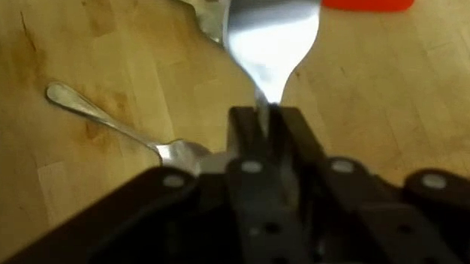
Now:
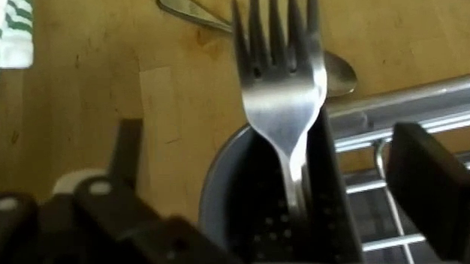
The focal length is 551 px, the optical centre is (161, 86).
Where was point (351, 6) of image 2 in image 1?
[217, 95]
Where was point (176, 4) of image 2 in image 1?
[62, 99]
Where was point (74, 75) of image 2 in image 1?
out of view
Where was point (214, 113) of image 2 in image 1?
hidden
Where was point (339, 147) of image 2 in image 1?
out of view
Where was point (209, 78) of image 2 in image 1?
[100, 170]
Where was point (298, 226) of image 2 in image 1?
out of view
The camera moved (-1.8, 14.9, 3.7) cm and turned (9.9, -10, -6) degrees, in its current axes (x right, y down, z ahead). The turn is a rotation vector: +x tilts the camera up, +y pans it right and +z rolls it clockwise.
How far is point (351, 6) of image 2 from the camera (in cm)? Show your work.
Same point in image 1: (217, 95)
Lens distortion: small
With the camera's turn undone = (217, 95) rotated by (-9.9, 10, 6) degrees = (313, 205)
Disparity in y = 205 - 6 = 199 px
Pixels from centre = 205 - 86 = 119 px
Depth = (focal length * move down - pixels from centre * move ahead) / disparity = (551 * 14.9 - 119 * 3.7) / 199 = (8209.9 - 440.3) / 199 = 7769.6 / 199 = 39.0 cm
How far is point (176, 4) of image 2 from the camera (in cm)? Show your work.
Same point in image 1: (62, 99)
Lens distortion: small
With the camera's turn undone = (62, 99) rotated by (-9.9, 10, 6) degrees = (153, 189)
Disparity in y = 189 - 4 = 185 px
Pixels from centre = 189 - 86 = 103 px
Depth = (focal length * move down - pixels from centre * move ahead) / disparity = (551 * 14.9 - 103 * 3.7) / 185 = (8209.9 - 381.1) / 185 = 7828.8 / 185 = 42.3 cm
